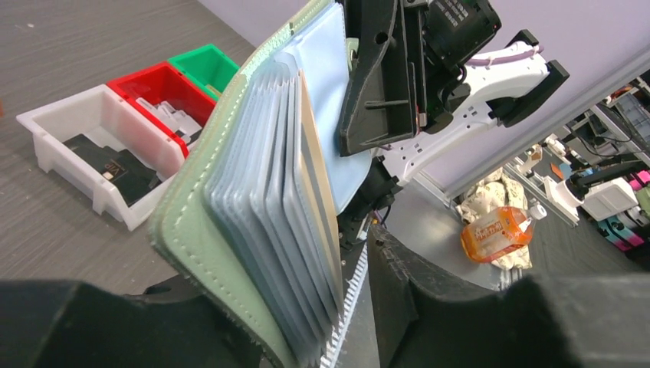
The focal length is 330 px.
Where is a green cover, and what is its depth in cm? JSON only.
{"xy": [199, 264], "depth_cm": 6.1}
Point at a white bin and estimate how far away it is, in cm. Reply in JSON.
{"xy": [93, 113], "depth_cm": 48.5}
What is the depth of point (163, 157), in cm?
49.8
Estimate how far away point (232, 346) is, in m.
0.082
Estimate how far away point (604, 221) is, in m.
4.215
